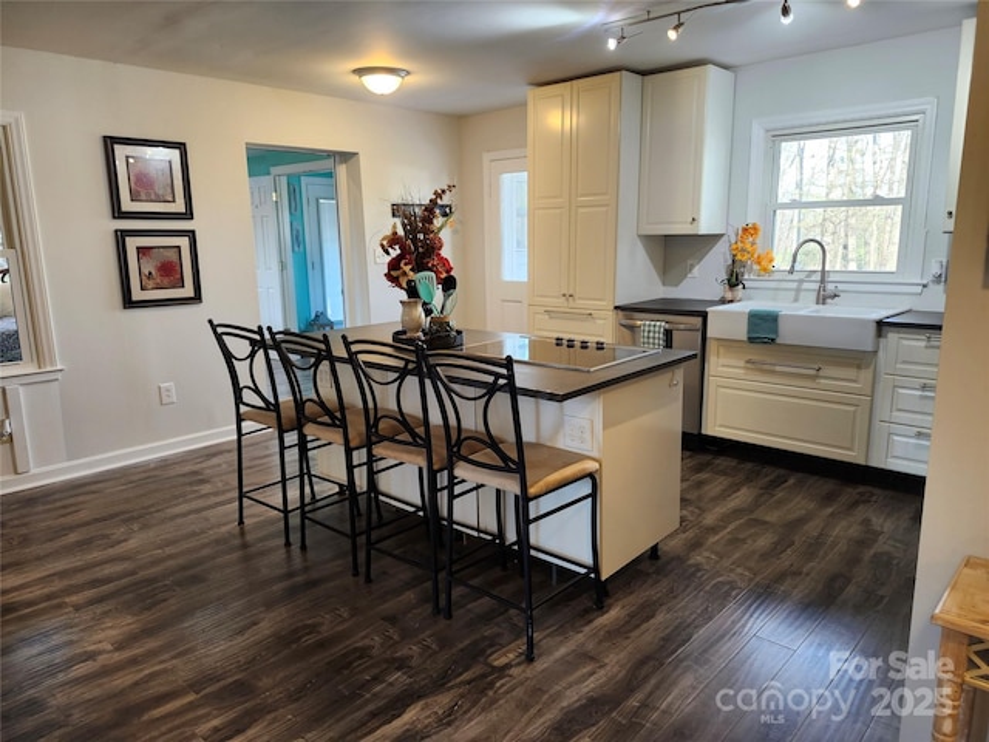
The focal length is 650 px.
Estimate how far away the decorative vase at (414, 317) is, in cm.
318.4
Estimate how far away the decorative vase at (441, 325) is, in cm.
315.8
